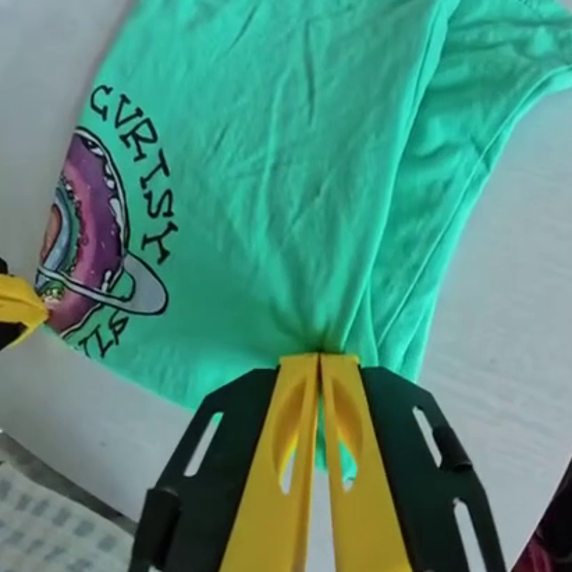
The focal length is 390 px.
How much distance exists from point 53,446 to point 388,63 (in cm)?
36.0

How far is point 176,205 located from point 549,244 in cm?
22.0

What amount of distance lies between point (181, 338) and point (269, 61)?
17.5 centimetres

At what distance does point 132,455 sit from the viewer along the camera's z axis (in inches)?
9.82

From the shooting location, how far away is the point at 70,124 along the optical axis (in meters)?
0.28

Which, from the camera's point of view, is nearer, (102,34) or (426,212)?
(426,212)

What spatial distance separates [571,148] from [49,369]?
39.6 cm

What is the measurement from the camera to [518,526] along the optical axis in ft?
0.58

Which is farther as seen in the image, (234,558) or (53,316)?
(53,316)

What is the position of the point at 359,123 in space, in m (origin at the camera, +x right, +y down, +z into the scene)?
(0.037, -0.086, 0.195)

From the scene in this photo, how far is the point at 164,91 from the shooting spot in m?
0.24

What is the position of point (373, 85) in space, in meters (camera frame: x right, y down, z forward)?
(0.045, -0.108, 0.193)

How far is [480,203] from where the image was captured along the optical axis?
0.660 feet

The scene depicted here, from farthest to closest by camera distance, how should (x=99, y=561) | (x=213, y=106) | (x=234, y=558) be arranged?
1. (x=213, y=106)
2. (x=99, y=561)
3. (x=234, y=558)

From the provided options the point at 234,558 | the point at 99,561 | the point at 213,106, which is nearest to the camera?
the point at 234,558

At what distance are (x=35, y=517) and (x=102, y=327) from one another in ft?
0.43

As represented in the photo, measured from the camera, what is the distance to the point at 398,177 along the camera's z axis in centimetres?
19.8

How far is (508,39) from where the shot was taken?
177 millimetres

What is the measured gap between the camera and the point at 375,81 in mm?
193

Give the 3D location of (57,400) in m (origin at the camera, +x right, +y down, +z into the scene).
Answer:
(-0.183, 0.084, 0.271)

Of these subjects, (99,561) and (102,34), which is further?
(102,34)

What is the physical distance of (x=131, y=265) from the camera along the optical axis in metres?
0.24

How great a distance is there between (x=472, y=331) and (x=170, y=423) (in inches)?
7.80
